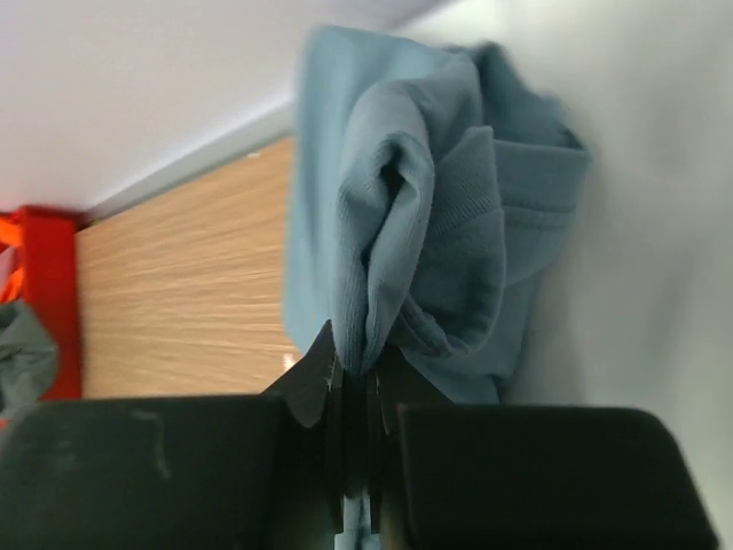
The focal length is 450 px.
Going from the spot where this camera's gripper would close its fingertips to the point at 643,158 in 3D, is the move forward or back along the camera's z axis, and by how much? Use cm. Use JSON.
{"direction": "forward", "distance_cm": 2.5}

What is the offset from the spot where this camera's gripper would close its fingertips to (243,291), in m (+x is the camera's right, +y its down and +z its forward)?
(-0.112, -0.002, 0.264)

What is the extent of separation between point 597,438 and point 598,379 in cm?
17.6

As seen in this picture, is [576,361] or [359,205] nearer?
[359,205]

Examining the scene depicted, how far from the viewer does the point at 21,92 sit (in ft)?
1.12

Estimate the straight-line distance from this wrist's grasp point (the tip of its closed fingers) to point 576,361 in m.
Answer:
0.10

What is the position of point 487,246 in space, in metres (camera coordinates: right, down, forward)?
(0.038, -0.009, 0.143)

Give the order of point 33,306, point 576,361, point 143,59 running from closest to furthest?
point 576,361, point 143,59, point 33,306

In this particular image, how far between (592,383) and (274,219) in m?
0.27

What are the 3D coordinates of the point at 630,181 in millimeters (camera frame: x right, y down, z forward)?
(104, -37, 177)

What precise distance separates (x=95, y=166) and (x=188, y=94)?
255 millimetres

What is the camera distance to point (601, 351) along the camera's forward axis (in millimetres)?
185

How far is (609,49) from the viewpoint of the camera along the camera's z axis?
18.3 centimetres

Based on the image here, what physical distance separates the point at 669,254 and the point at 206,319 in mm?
407

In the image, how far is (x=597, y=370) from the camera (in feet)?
0.61

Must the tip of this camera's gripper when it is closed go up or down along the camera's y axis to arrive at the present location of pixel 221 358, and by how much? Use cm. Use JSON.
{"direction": "down", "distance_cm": 6.4}

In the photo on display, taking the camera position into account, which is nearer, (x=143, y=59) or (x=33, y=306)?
(x=143, y=59)

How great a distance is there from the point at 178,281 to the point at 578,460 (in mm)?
523

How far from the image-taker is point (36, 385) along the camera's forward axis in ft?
2.30

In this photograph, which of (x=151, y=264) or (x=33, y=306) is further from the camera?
(x=33, y=306)

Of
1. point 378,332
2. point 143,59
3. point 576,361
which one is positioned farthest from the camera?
point 143,59

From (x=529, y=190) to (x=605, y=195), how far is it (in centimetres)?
3.2

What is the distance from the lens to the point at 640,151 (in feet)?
0.57

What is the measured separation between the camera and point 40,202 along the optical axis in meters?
0.71

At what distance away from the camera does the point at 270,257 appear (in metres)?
0.38

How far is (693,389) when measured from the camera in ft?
0.54

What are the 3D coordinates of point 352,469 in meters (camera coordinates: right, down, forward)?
(-0.003, 0.040, 0.091)
